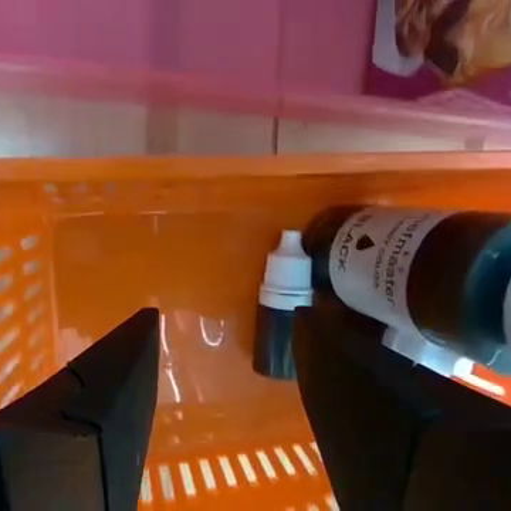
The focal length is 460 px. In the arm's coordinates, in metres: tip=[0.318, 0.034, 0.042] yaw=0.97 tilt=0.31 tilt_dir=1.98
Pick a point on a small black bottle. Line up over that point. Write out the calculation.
Small black bottle: pixel (280, 320)
Where the gripper would land: (199, 293)
Error right in the image: about 0.024 m
Error up in the image: about -0.007 m
Image right, in the arm's axes = (cos(yaw), sin(yaw)) = (cos(0.97), sin(0.97)) = (0.565, 0.825)
Image up, in the arm's axes = (-sin(yaw), cos(yaw)) = (-0.825, 0.565)
Move = error right * image right + error up * image up = 0.024 * (0.565, 0.825) + (-0.007) * (-0.825, 0.565) = (0.019, 0.016) m
Target = tip + move = (0.318, 0.034) + (0.019, 0.016) = (0.337, 0.050) m
Distance to move = sqrt(0.019^2 + 0.016^2) = 0.025 m
Lined up to begin with (within 0.02 m)? 0.025 >= 0.02, so no
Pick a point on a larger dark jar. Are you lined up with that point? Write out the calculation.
Larger dark jar: pixel (436, 277)
Where the gripper would land: (199, 293)
Error right in the image: about 0.040 m
Error up in the image: about 0.014 m
Image right, in the arm's axes = (cos(yaw), sin(yaw)) = (cos(0.97), sin(0.97)) = (0.565, 0.825)
Image up, in the arm's axes = (-sin(yaw), cos(yaw)) = (-0.825, 0.565)
Move = error right * image right + error up * image up = 0.040 * (0.565, 0.825) + 0.014 * (-0.825, 0.565) = (0.011, 0.041) m
Target = tip + move = (0.318, 0.034) + (0.011, 0.041) = (0.329, 0.075) m
Distance to move = sqrt(0.011^2 + 0.041^2) = 0.042 m
Lined up (within 0.02 m)? 0.042 >= 0.02, so no
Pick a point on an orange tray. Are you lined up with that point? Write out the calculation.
Orange tray: pixel (97, 229)
Where the gripper would land: (199, 293)
Error right in the image: about -0.034 m
Error up in the image: about 0.023 m
Image right, in the arm's axes = (cos(yaw), sin(yaw)) = (cos(0.97), sin(0.97)) = (0.565, 0.825)
Image up, in the arm's axes = (-sin(yaw), cos(yaw)) = (-0.825, 0.565)
Move = error right * image right + error up * image up = -0.034 * (0.565, 0.825) + 0.023 * (-0.825, 0.565) = (-0.038, -0.015) m
Target = tip + move = (0.318, 0.034) + (-0.038, -0.015) = (0.280, 0.019) m
Distance to move = sqrt((-0.038)^2 + (-0.015)^2) = 0.041 m
Lined up (within 0.02 m)? 0.041 >= 0.02, so no
